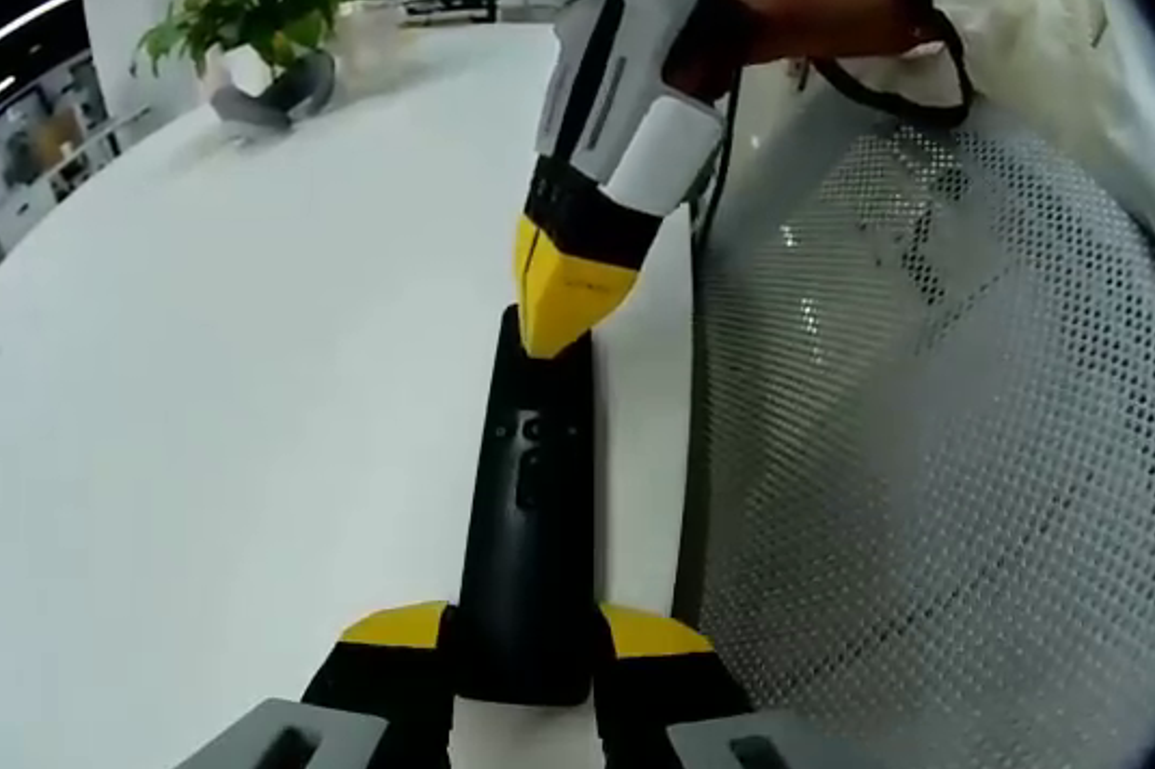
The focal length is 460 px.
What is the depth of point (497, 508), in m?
0.134
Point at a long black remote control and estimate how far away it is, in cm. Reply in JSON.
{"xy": [523, 623], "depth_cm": 11.1}
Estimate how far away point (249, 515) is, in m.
0.143
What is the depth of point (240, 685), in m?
0.101
